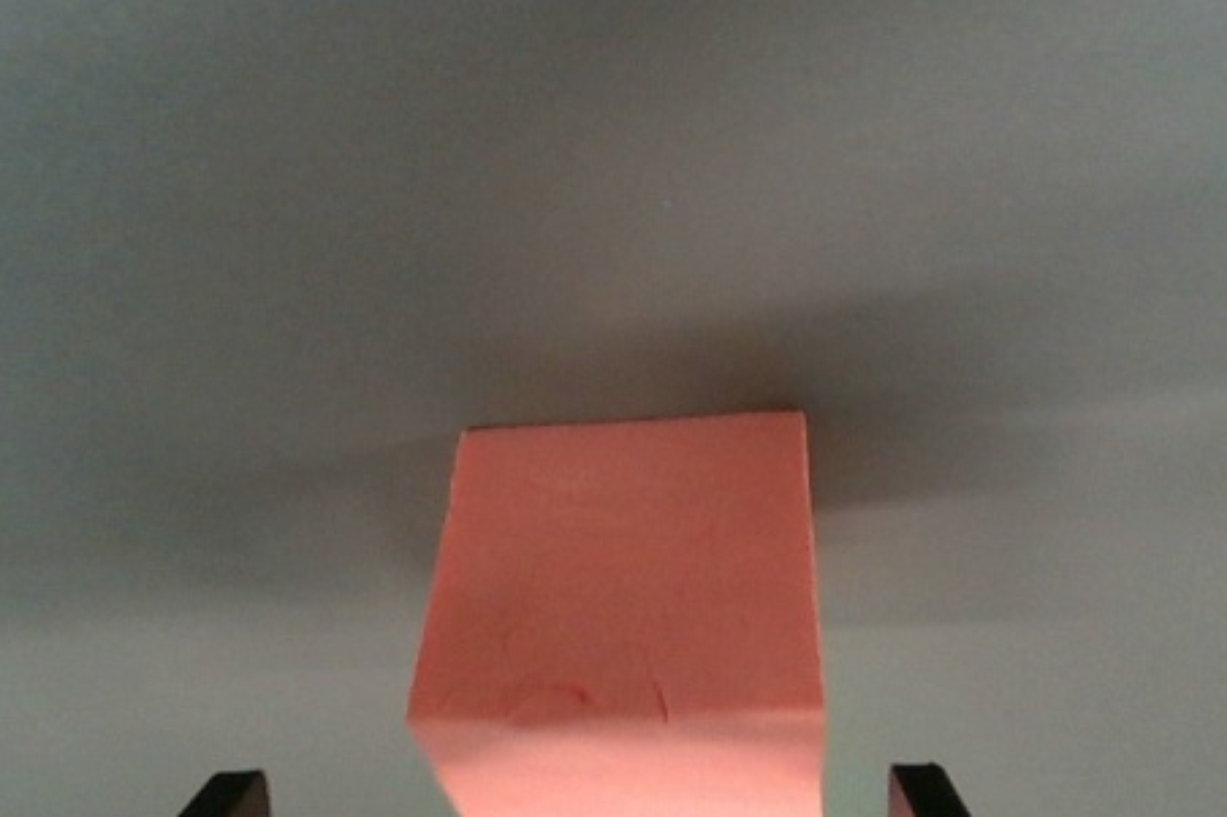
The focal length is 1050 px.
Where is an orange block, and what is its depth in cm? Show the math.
Pixel: (620, 715)
Opposite edges: (421, 648), (817, 644)
Apparent size = √((817 − 421)² + (648 − 644)²) = 396 px
Physical size ≈ 6.2 cm
Depth = focal length × physical size ÷ apparent size = 1050 × 6.2 ÷ 396 = 16.4 cm
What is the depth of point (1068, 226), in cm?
16.3
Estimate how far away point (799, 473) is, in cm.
18.2
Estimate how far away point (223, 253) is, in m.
0.17
